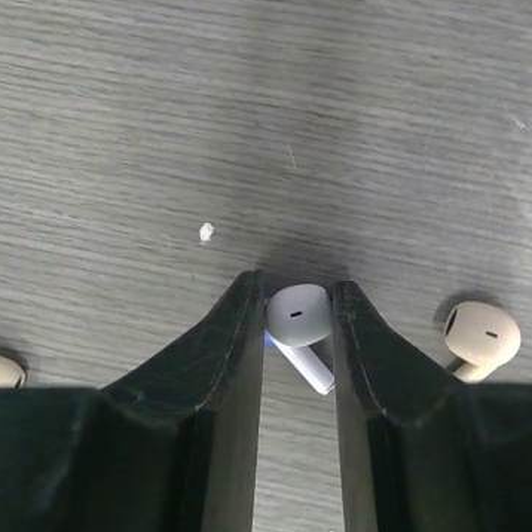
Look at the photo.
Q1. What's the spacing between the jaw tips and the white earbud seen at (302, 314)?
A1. 0.3 in.

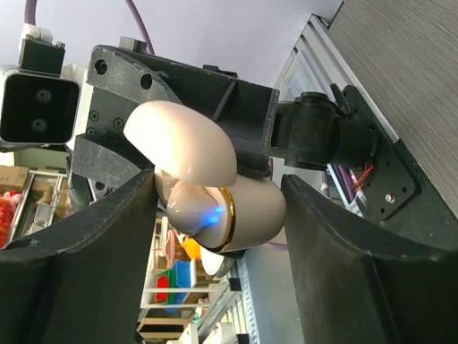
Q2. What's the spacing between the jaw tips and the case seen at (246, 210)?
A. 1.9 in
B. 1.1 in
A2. A. 1.9 in

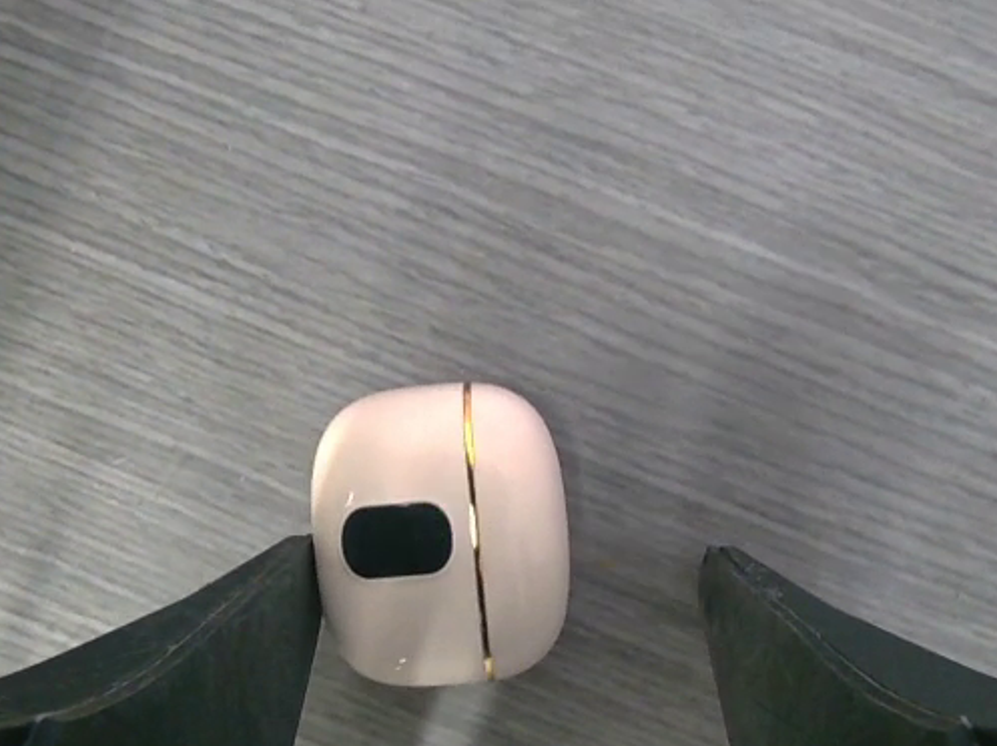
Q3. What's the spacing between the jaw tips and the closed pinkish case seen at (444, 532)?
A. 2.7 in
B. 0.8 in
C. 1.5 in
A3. B. 0.8 in

